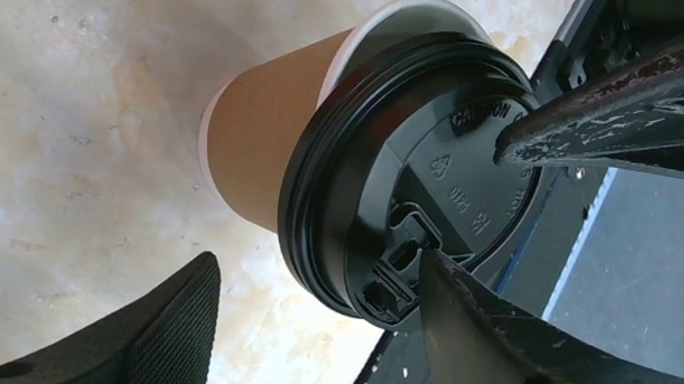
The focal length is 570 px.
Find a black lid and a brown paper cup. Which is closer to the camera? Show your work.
Black lid: pixel (400, 188), depth ≈ 13.9 cm
Brown paper cup: pixel (262, 109), depth ≈ 17.2 cm
Depths: 13.9 < 17.2
Closer to the camera: black lid
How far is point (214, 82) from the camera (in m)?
0.22
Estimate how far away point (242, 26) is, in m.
0.23
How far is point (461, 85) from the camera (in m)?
0.14
